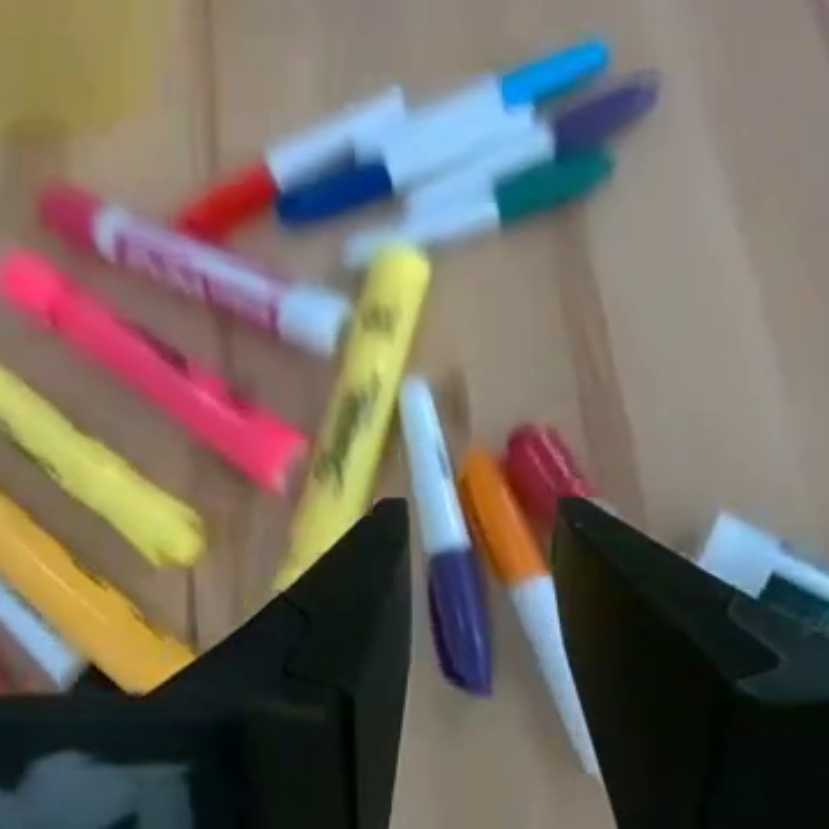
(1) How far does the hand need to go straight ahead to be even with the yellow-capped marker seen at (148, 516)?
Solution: Roughly 9 centimetres.
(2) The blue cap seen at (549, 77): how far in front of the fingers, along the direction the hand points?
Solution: Something like 17 centimetres.
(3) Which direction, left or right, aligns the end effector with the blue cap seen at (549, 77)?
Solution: That's right.
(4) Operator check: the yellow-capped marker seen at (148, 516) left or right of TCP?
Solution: It's left for the yellow-capped marker seen at (148, 516).
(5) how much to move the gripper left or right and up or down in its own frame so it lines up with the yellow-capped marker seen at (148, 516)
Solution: You'd move 9 centimetres left and 5 centimetres down.
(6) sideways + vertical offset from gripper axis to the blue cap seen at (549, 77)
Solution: Move 3 centimetres right and 7 centimetres up.
